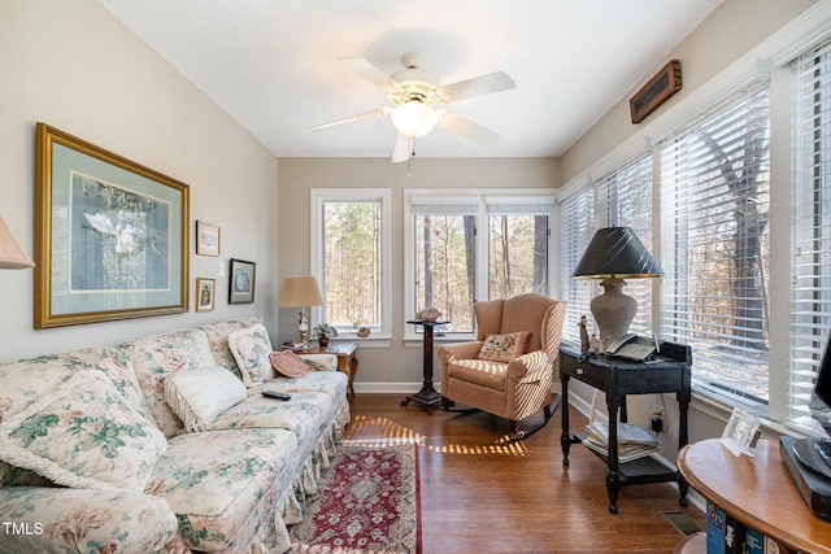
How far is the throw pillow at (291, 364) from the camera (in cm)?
281.0
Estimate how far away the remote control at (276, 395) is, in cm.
223.5
